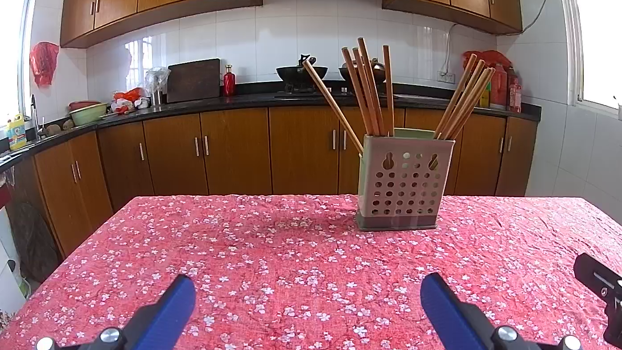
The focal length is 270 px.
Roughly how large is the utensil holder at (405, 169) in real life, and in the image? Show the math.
Real size ~ 15.7 cm
Edges: (401, 230), (409, 128)
Apparent size = sqrt((409 - 401)**2 + (230 - 128)**2) = 102 px
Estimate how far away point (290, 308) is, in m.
0.262
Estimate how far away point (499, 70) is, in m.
1.487
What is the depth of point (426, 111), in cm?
142.2
